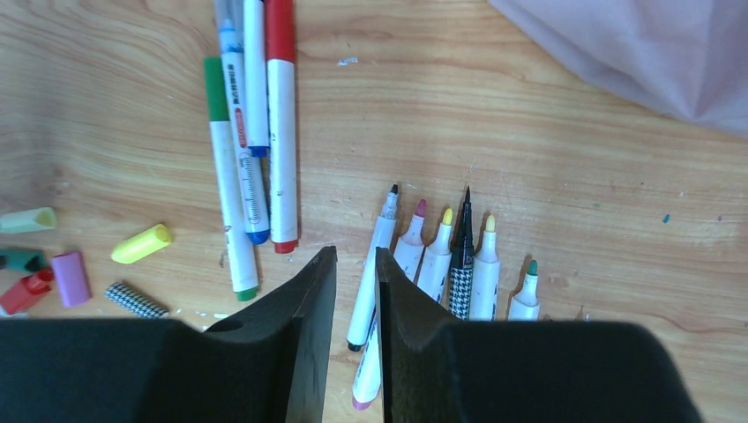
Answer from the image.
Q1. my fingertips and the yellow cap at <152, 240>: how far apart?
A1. About 4.8 in.

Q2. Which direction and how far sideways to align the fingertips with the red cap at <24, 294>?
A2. Should be 7.7 in left.

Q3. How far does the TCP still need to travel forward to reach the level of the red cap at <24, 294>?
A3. 0.8 in ahead.

